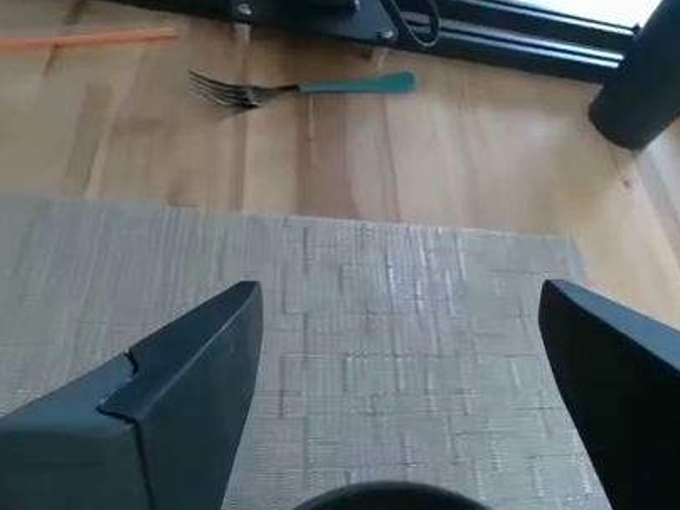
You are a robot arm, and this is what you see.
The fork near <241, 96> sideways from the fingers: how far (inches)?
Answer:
3.6 in left.
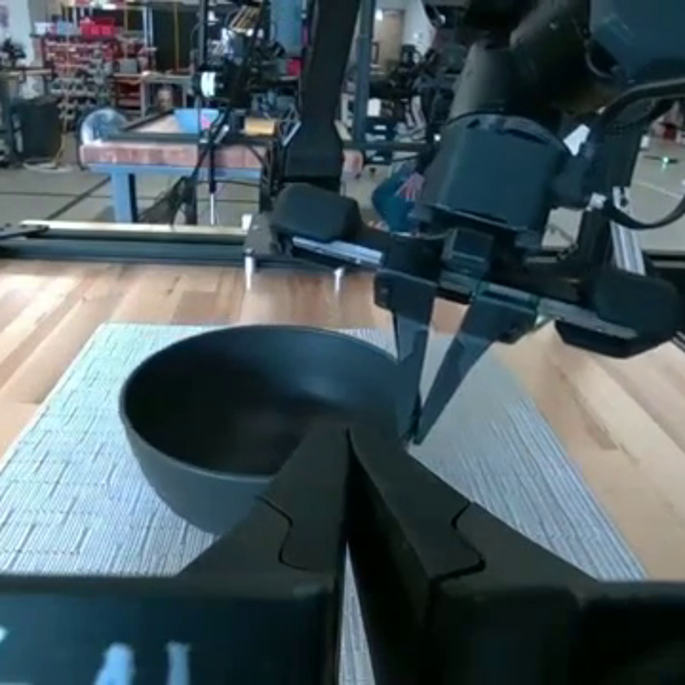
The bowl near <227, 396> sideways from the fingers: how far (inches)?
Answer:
2.1 in left.
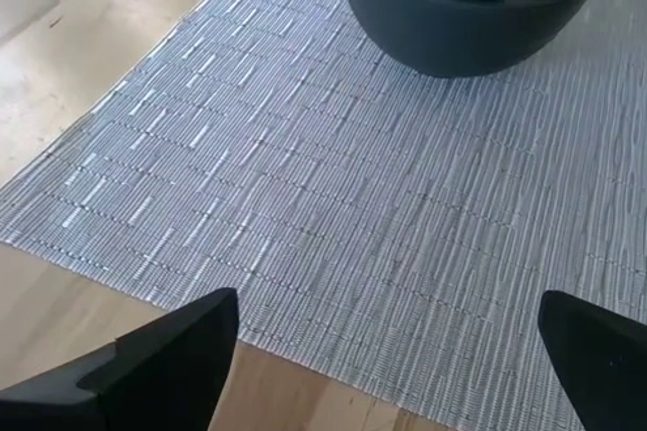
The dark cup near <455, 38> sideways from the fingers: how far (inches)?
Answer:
1.5 in right.
